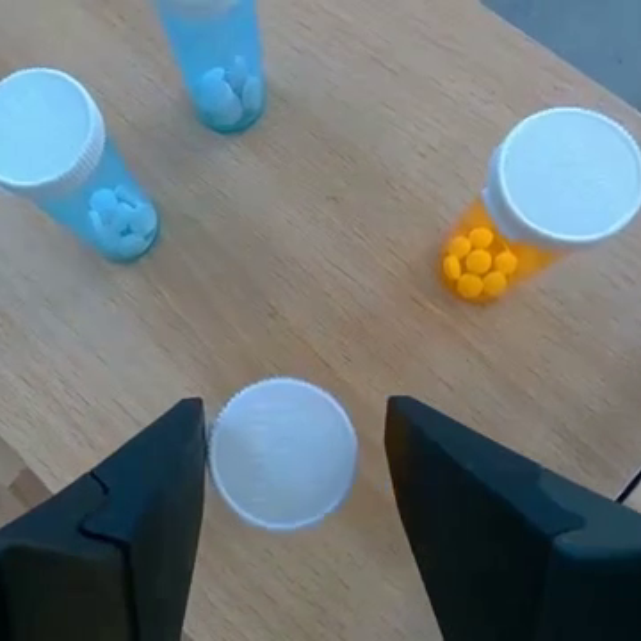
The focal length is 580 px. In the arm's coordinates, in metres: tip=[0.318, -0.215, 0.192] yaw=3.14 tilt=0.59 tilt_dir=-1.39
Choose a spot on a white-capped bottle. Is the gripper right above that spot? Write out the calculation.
White-capped bottle: pixel (282, 453)
Spot straight below the gripper: (307, 419)
Error right in the image ≈ -0.004 m
Error up in the image ≈ -0.006 m
Image right, in the arm's axes = (cos(yaw), sin(yaw)) = (cos(3.14), sin(3.14)) = (-1.000, 0.002)
Image up, in the arm's axes = (-sin(yaw), cos(yaw)) = (-0.002, -1.000)
Move = error right · image right + error up · image up = -0.004 · (-1.000, 0.002) + (-0.006) · (-0.002, -1.000) = (0.004, 0.006) m
Target = tip + move = (0.318, -0.215) + (0.004, 0.006) = (0.322, -0.209) m
Length of the move = √(0.004² + 0.006²) = 0.007 m
Lined up (within 0.02 m)? 0.007 < 0.02, so yes
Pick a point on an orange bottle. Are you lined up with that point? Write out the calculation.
Orange bottle: pixel (543, 203)
Spot straight below the gripper: (307, 419)
Error right in the image ≈ 0.043 m
Error up in the image ≈ 0.037 m
Image right, in the arm's axes = (cos(yaw), sin(yaw)) = (cos(3.14), sin(3.14)) = (-1.000, 0.002)
Image up, in the arm's axes = (-sin(yaw), cos(yaw)) = (-0.002, -1.000)
Move = error right · image right + error up · image up = 0.043 · (-1.000, 0.002) + 0.037 · (-0.002, -1.000) = (-0.043, -0.037) m
Target = tip + move = (0.318, -0.215) + (-0.043, -0.037) = (0.275, -0.252) m
Length of the move = √((-0.043)² + (-0.037)²) = 0.057 m
Lined up (within 0.02 m)? 0.057 ≥ 0.02, so no
